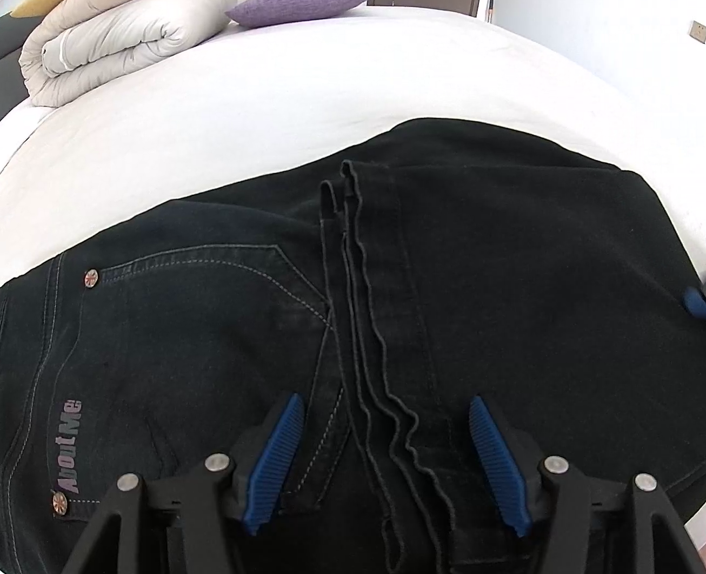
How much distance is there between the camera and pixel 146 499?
5.9 centimetres

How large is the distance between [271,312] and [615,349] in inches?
6.69

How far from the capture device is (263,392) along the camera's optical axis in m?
0.13

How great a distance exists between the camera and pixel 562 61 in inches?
20.20

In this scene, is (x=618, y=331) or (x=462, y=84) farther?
(x=462, y=84)

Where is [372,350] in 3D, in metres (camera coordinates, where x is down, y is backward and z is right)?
(0.025, -0.131, 0.007)

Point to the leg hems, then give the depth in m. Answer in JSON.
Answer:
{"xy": [385, 372], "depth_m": 0.124}

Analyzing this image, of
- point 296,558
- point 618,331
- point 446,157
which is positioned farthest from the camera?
point 446,157

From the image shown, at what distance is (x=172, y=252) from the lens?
0.18 metres

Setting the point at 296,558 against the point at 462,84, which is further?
the point at 462,84

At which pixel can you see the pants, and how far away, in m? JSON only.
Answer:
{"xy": [439, 285], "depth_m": 0.148}

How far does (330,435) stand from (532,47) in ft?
2.91

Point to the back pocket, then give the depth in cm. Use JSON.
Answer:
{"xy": [195, 318], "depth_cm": 15.4}

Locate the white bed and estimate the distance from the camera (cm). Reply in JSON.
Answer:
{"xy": [277, 101], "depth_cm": 32.7}

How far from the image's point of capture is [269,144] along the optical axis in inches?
10.32

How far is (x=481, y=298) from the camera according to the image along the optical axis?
0.14 meters

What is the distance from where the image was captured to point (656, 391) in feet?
0.36

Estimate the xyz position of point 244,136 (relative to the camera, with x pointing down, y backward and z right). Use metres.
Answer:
(-0.140, -0.278, -0.103)

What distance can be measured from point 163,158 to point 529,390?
0.35 meters

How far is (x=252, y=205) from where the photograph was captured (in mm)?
191

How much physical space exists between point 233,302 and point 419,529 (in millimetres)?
128
